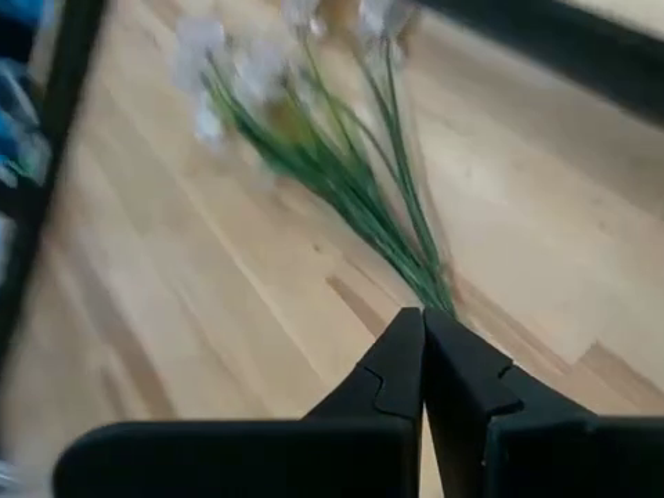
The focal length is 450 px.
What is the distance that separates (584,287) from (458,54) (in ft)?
0.368

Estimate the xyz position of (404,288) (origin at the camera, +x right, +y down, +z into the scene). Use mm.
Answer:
(35, 19, 211)

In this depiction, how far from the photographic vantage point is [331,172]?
240 millimetres

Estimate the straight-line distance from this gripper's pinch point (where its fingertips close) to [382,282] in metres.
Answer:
0.113

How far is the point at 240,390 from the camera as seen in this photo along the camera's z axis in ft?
0.995

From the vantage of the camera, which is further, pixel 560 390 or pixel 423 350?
pixel 560 390

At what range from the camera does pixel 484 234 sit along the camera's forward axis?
182 mm

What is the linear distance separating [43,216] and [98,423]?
0.854 ft

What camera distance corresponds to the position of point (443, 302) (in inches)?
7.54

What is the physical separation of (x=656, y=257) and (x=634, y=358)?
3.5cm

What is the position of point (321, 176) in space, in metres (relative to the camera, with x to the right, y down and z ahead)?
(-0.005, -0.039, 0.245)

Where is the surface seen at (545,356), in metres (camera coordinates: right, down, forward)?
(0.082, 0.041, 0.163)

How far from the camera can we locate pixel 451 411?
74 millimetres

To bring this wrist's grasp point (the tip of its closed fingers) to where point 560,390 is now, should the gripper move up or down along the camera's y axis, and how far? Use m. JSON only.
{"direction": "down", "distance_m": 0.034}

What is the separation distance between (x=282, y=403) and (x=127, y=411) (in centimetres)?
22.0

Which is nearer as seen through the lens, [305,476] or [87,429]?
[305,476]

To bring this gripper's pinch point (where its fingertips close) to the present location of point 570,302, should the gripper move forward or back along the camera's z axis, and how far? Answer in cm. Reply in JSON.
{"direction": "forward", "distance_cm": 5.0}

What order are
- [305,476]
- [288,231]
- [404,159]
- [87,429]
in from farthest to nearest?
[87,429]
[288,231]
[404,159]
[305,476]

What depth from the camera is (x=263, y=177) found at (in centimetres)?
29.0

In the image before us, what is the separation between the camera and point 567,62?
156 mm

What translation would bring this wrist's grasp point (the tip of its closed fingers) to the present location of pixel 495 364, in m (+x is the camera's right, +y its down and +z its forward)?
(0.004, 0.000, -0.036)

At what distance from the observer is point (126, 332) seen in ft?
1.404

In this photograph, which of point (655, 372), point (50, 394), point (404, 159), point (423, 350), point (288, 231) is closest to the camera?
point (423, 350)

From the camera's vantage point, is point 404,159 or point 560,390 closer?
point 560,390

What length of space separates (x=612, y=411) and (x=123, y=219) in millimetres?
417

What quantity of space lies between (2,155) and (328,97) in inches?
18.23

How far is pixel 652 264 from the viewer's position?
0.455 feet
